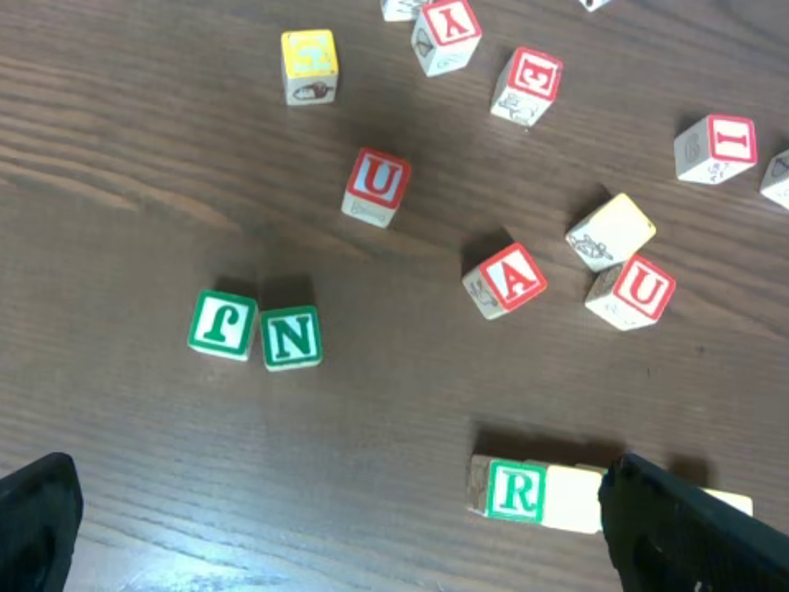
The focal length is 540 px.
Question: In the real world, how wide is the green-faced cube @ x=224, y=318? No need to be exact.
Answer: About 0.03 m, judging by the image.

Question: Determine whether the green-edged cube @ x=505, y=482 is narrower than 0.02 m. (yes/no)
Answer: No.

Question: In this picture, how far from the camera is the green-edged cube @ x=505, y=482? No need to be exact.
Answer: I'd estimate 0.27 m.

